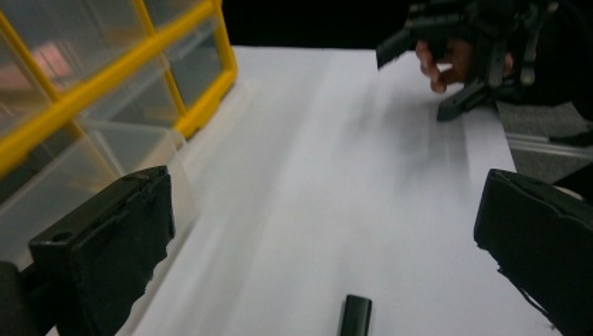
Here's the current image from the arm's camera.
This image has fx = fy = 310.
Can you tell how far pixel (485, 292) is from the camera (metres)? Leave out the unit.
0.221

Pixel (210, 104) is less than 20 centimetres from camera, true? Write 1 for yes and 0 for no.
0

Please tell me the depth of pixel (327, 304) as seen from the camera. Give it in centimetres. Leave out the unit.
22.3

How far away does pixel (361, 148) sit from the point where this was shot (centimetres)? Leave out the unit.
34.4

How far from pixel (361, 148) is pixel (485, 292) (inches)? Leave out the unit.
7.0

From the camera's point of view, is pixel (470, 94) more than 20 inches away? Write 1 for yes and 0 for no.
0

